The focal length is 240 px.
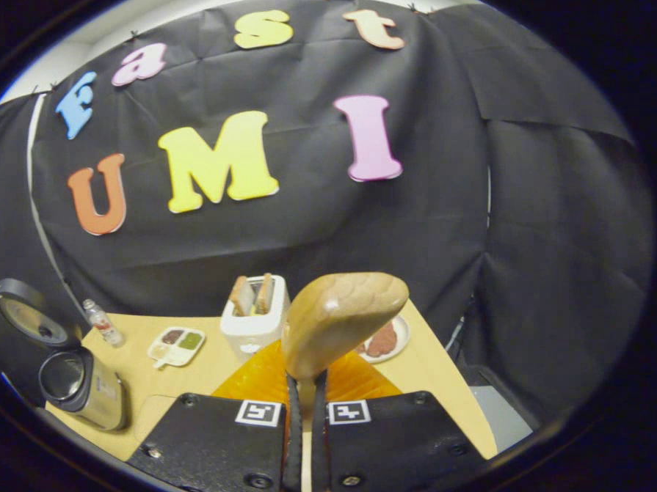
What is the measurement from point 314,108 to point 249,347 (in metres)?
0.75

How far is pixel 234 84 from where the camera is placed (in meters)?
0.55

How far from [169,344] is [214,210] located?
48.7 centimetres

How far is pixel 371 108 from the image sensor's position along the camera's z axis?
62.8 cm

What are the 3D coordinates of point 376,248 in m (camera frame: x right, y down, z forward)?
(0.160, 0.008, 0.778)

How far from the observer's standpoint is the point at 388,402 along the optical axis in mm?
64

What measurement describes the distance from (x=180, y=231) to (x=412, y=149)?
2.698 feet

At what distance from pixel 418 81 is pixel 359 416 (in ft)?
3.17

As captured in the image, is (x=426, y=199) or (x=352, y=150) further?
(x=426, y=199)

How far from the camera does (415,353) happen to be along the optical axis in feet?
1.52

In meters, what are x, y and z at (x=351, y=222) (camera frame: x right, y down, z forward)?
(0.073, -0.084, 0.741)

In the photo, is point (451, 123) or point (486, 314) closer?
point (451, 123)

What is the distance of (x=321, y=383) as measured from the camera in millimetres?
87

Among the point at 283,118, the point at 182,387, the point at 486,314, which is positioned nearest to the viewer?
the point at 182,387

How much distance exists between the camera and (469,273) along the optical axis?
857 millimetres

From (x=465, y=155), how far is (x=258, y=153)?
2.373 feet

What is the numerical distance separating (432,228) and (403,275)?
218 millimetres

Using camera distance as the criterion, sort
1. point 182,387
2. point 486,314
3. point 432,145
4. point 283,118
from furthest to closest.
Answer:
point 486,314 → point 432,145 → point 283,118 → point 182,387

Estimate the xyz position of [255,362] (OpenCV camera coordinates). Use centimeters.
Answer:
(-3.6, 6.9, 10.4)

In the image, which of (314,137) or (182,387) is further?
(314,137)

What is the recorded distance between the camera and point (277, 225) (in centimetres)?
71.2

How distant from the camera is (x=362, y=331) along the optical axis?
0.08 metres

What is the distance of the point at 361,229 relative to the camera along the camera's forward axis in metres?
0.75
